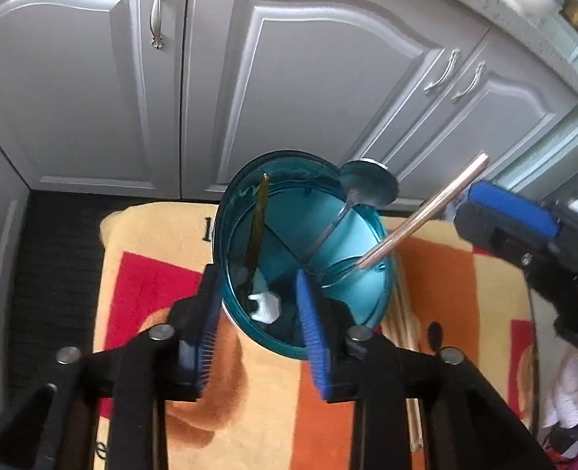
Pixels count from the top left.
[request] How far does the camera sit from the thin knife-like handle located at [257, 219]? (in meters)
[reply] 0.192 m
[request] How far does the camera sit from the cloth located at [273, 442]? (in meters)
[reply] 0.240 m
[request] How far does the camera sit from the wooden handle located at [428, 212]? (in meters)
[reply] 0.179 m
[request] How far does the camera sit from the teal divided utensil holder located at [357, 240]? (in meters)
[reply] 0.218 m
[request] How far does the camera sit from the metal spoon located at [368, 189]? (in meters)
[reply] 0.192 m
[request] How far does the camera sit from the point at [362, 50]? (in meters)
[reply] 0.385 m
